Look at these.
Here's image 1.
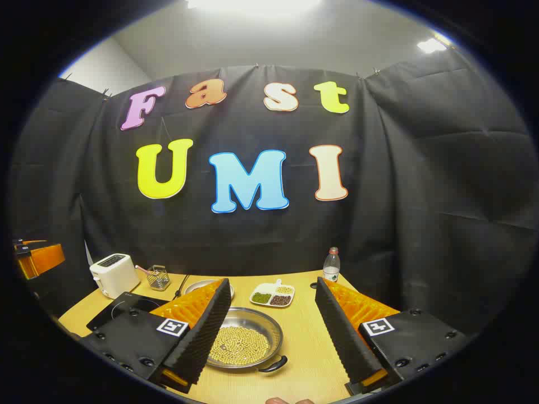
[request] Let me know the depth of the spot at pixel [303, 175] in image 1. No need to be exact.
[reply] 82 cm.
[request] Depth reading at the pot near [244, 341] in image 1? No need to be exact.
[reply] 36 cm.
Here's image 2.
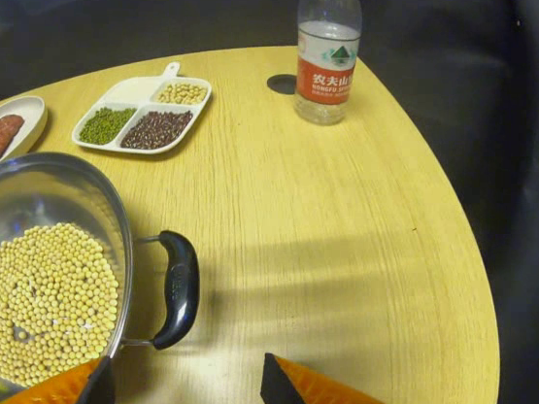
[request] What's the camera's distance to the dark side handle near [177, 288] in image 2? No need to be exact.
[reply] 17 cm.
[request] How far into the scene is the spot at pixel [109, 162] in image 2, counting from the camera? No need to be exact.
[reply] 32 cm.
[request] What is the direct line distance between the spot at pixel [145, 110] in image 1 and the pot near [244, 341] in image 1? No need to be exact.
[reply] 126 cm.
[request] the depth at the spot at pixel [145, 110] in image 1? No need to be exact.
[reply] 70 cm.
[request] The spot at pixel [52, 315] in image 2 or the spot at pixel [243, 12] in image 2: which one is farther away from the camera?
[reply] The spot at pixel [243, 12] in image 2.
